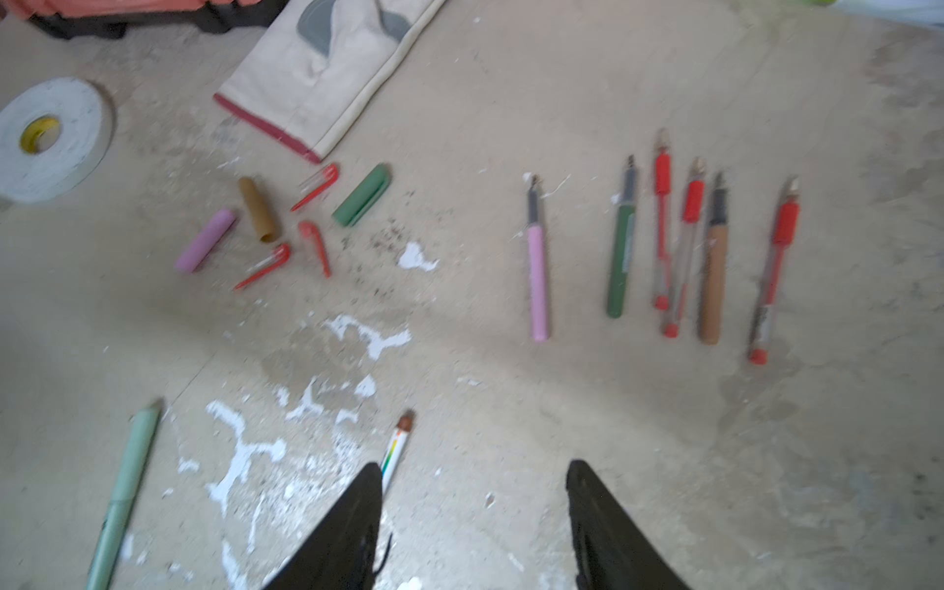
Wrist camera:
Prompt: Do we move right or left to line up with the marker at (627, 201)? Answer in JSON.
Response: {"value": "right"}

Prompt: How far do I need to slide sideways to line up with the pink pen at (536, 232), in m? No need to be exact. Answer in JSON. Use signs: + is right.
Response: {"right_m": 0.05}

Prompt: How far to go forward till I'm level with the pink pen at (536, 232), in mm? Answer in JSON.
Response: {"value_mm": 179}

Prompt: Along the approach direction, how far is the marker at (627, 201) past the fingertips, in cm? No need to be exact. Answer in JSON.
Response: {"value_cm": 19}

